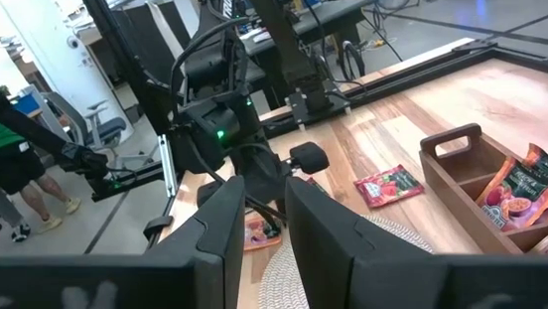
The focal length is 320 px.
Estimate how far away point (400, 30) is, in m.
3.92
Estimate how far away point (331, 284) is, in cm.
6.9
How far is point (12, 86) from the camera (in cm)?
390.3
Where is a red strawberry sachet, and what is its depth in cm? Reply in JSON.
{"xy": [393, 185], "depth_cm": 44.8}
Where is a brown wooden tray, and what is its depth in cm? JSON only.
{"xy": [473, 165], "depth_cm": 40.7}
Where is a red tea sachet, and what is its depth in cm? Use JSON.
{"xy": [514, 199], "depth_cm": 30.0}
